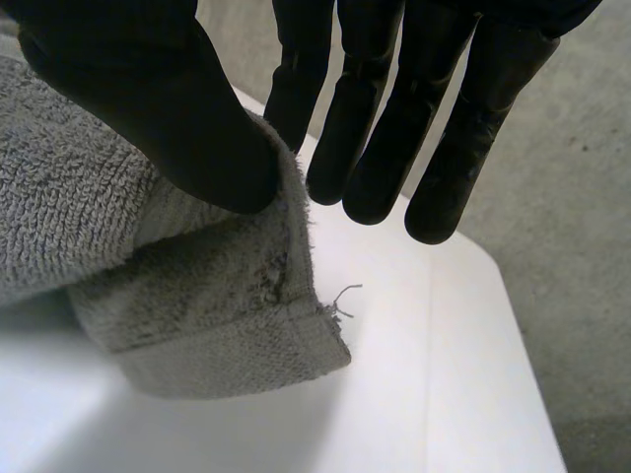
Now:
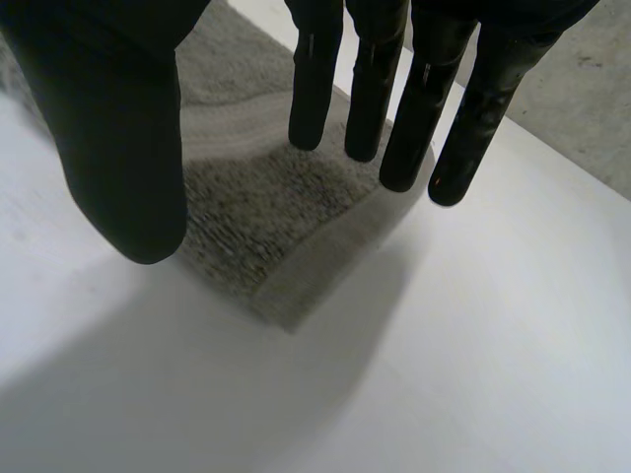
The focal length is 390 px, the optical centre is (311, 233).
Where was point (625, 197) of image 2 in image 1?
[459, 232]
